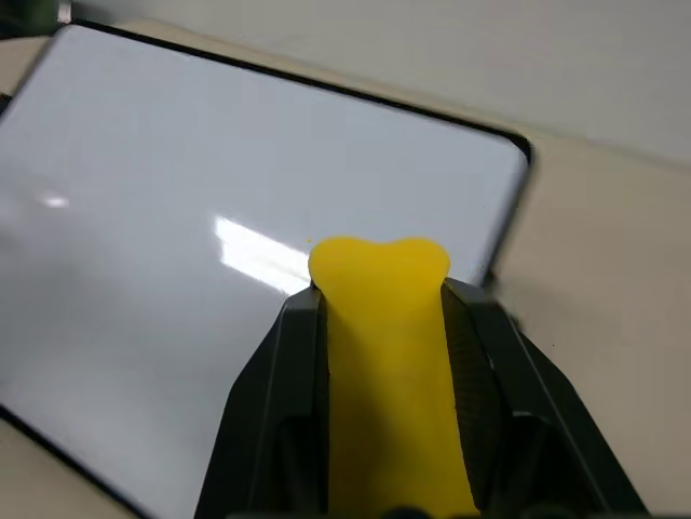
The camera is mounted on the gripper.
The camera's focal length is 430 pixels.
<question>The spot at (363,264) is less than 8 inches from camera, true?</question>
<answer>Yes</answer>
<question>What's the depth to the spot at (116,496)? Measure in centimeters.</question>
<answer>About 17.5 centimeters from the camera.</answer>
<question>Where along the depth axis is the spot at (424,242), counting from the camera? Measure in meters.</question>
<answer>About 0.099 meters from the camera.</answer>
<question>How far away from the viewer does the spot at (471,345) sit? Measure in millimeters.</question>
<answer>Depth: 76 millimeters.</answer>
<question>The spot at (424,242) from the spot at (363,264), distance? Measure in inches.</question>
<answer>They're about 0.6 inches apart.</answer>
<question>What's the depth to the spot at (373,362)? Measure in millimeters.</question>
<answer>Roughly 91 millimeters from the viewpoint.</answer>
